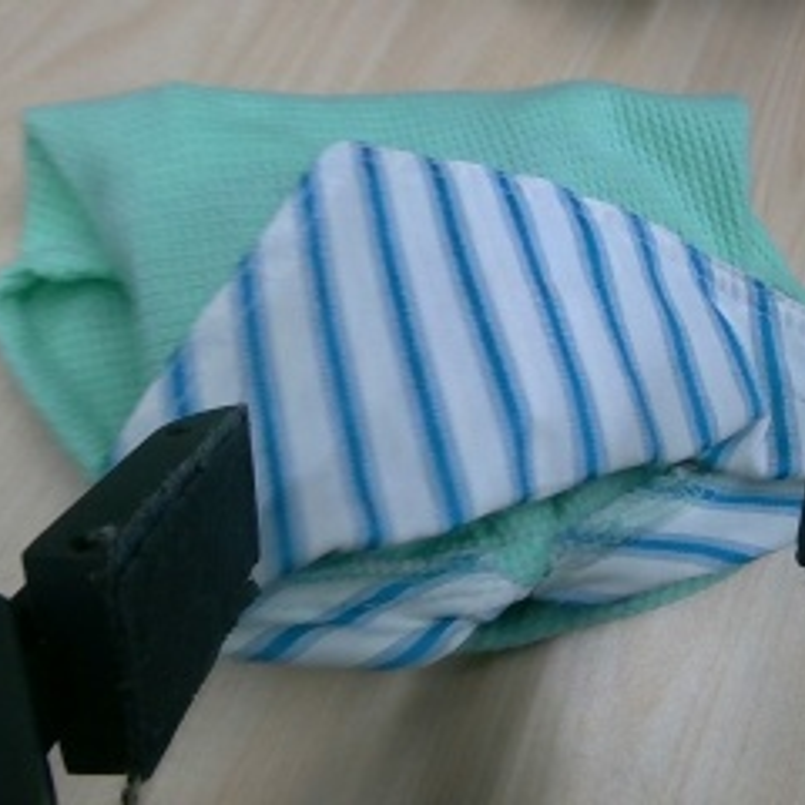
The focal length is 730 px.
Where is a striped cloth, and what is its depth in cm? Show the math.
Pixel: (488, 350)
Endpoints: (332, 663), (635, 220)
Apparent span = √((635 − 332)² + (663 − 220)²) = 537 px
Actual span ≈ 10.1 cm
Depth = focal length × actual span ÷ apparent span = 730 × 10.1 ÷ 537 = 13.7 cm
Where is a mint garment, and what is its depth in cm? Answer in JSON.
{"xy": [166, 166], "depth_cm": 15.3}
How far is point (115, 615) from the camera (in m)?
0.063
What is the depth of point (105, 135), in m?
0.156
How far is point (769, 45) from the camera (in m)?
0.224
